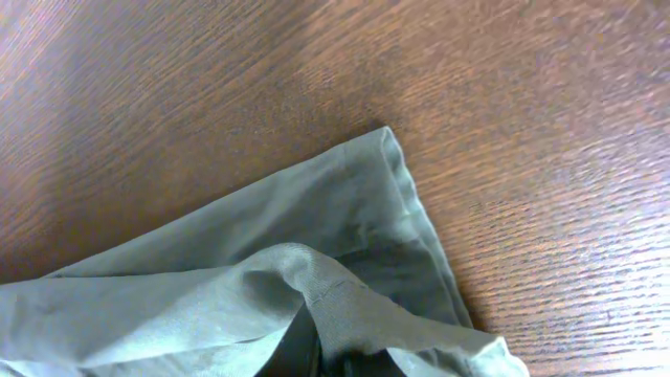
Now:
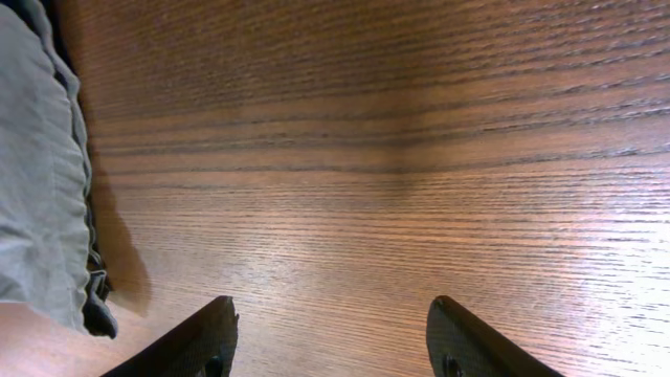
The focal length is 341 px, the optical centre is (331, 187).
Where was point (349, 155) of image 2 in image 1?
out of view
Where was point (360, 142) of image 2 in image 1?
out of view
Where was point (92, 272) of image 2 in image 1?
out of view
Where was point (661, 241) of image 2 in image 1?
out of view
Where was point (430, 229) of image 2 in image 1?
out of view
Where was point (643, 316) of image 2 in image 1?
out of view
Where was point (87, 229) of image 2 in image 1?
out of view
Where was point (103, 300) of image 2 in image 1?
out of view
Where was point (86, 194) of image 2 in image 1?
out of view
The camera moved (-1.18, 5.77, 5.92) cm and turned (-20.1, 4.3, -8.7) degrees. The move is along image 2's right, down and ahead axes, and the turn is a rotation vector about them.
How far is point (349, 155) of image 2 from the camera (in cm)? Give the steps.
Match in image 1: out of view, so can't triangulate
Depth ≈ 13.0 cm
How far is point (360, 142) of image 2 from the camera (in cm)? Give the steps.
Match in image 1: out of view, so can't triangulate
Depth ≈ 12.6 cm
